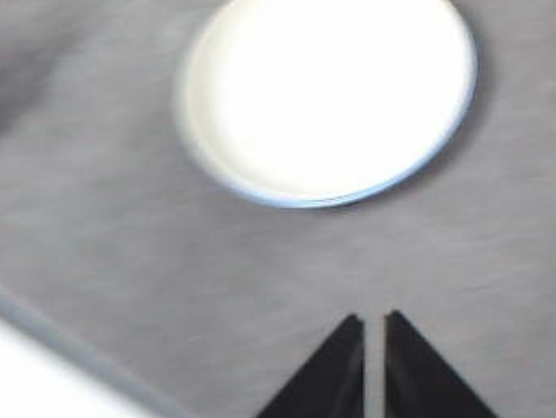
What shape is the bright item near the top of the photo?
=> It is rounded, looking like an oval from this angle.
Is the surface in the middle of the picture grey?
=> Yes, it's grey.
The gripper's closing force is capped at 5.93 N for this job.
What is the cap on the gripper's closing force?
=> The closing force is capped at 5.93 N.
distance camera pixel [430, 171]
(in cm) Round it.
=> 48
what's the real distance pixel [192, 15] to the white plate located at [327, 80]
(in cm) Round it.
=> 16
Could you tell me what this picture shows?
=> A blurry view of a white plate on a grey surface, with two dark gripper fingertips at the bottom and a bright white area in the lower left corner.
So how far is pixel [430, 171] from pixel [60, 87] (cm)? Round it.
=> 32
